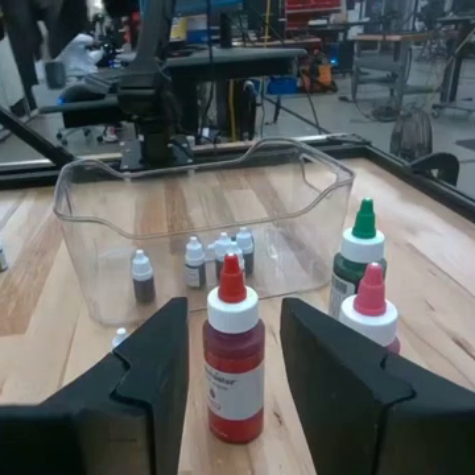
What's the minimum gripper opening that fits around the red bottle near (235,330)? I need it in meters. 0.032 meters
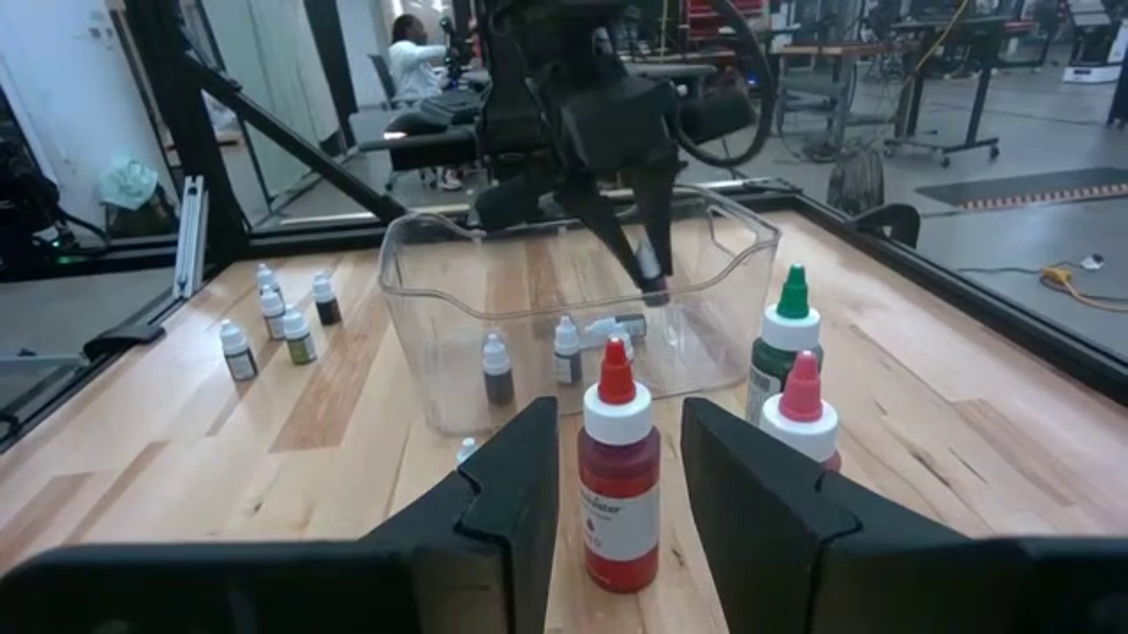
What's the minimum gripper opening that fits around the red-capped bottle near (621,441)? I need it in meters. 0.031 meters
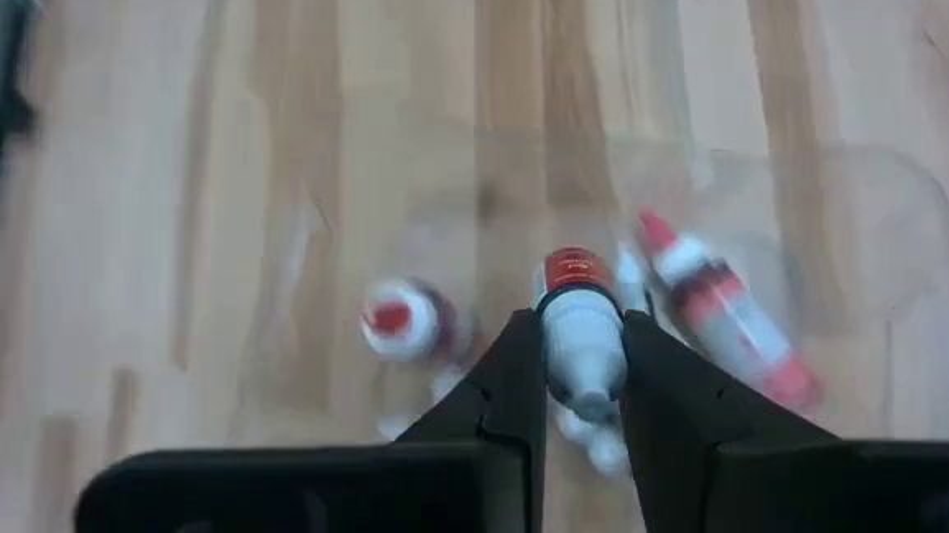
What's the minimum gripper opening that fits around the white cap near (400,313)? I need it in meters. 0.030 meters
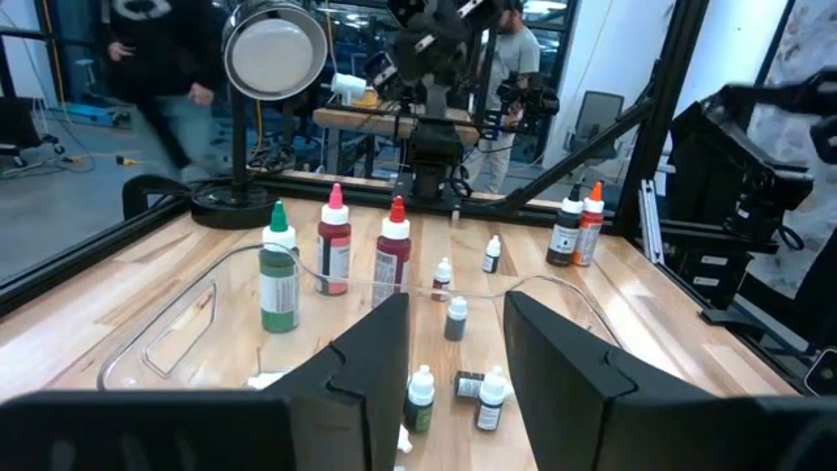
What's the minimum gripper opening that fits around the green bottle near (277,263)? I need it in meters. 0.030 meters
